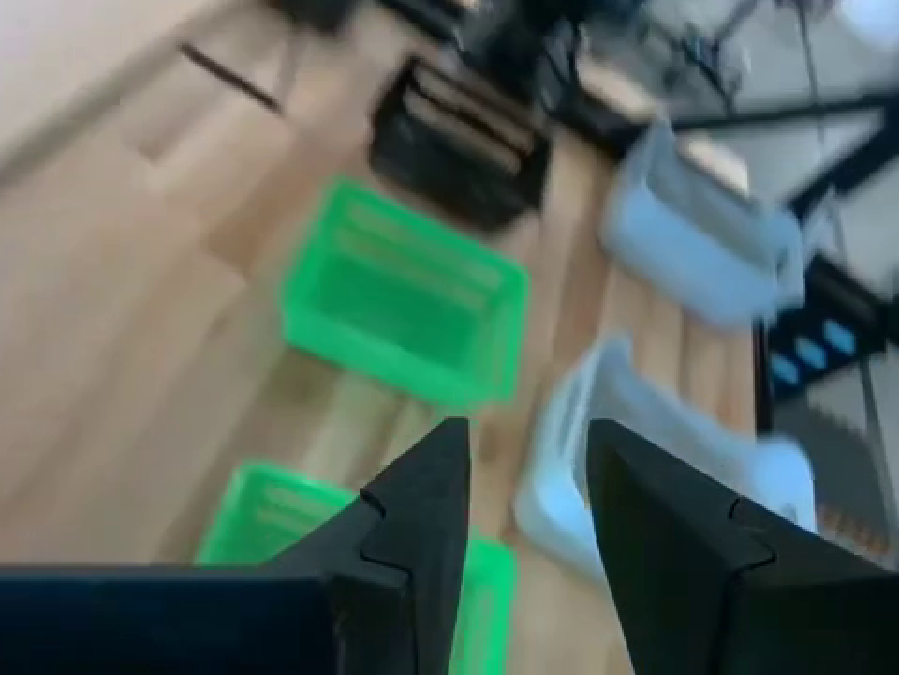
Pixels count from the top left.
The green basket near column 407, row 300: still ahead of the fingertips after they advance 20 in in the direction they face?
no

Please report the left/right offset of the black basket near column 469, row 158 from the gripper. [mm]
24 mm to the left

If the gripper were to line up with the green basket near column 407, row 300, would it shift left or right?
left

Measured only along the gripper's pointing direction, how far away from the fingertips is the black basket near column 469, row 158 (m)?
0.437 m

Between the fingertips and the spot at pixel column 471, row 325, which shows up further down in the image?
the fingertips

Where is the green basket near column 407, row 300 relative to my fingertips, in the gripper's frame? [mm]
68 mm to the left, then 69 mm down, then 339 mm forward

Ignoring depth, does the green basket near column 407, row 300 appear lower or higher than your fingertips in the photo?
higher

